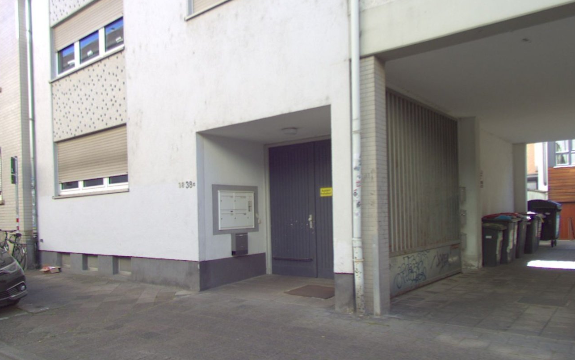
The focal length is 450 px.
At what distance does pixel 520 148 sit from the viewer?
47.8 ft

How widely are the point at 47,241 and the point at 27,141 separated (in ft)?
8.85

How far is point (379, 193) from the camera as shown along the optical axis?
571 cm

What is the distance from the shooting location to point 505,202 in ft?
44.2

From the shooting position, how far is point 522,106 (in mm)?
9287

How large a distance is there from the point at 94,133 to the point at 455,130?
7590mm

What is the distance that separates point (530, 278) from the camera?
27.5 ft

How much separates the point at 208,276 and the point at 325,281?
210 centimetres

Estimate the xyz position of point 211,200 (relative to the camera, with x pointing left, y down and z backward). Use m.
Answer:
(1.35, 0.35, -7.82)

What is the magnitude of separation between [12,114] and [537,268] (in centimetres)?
1311

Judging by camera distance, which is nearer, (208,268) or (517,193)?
(208,268)

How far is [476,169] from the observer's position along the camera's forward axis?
32.3ft

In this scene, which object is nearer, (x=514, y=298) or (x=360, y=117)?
(x=360, y=117)

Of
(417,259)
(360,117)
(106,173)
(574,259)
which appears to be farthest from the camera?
(574,259)

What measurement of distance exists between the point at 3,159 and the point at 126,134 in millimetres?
5379

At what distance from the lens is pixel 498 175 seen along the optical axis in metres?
12.9

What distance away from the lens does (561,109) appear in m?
9.74

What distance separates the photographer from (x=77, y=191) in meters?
10.2

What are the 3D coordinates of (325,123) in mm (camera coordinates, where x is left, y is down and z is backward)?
(-597, -889, -7510)

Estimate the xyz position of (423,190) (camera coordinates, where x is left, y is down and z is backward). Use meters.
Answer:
(-2.21, 0.17, -7.62)

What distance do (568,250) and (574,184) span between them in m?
8.24

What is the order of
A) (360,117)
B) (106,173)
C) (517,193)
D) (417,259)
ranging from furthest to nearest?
(517,193) → (106,173) → (417,259) → (360,117)

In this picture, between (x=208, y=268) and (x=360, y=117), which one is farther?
(x=208, y=268)
